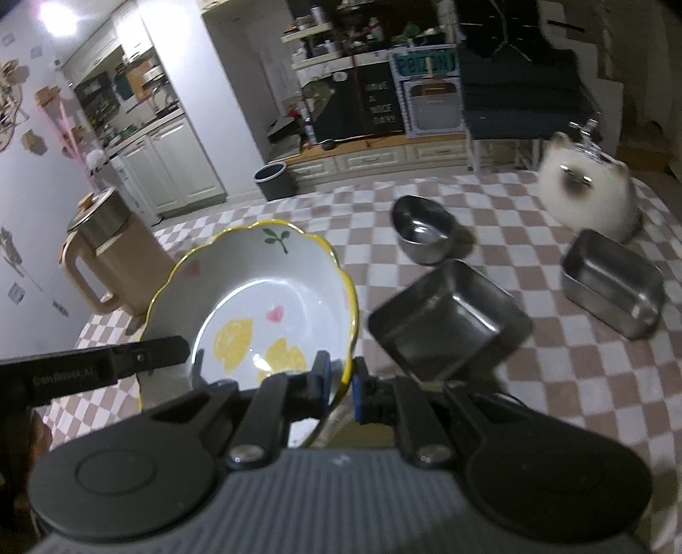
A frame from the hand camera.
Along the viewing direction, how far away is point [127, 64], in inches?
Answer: 60.1
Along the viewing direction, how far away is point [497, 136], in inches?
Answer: 54.1
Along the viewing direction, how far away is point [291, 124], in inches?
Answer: 84.4
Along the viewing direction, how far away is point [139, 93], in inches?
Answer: 79.9
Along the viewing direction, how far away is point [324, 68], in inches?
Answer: 65.0
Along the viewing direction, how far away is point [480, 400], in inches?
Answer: 3.0
